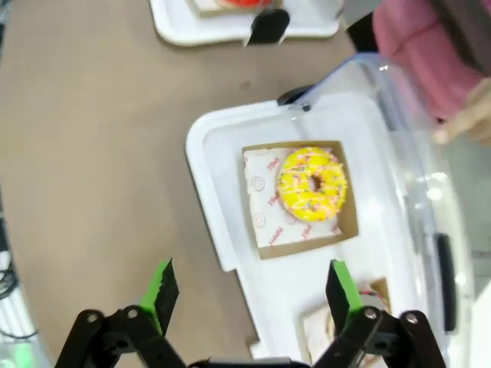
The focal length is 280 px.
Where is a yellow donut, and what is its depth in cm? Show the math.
Pixel: (312, 185)
Edge pixels: (312, 147), (312, 221)
Size in pixels = 221 - 147 = 74 px
Actual size ≈ 9.1 cm
Depth = focal length × actual size / size in pixels = 280 × 9.1 / 74 = 34.4 cm
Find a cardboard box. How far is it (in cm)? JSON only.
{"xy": [347, 218], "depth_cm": 35.2}
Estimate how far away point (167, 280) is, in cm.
12.3
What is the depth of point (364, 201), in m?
0.387
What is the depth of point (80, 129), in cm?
29.4
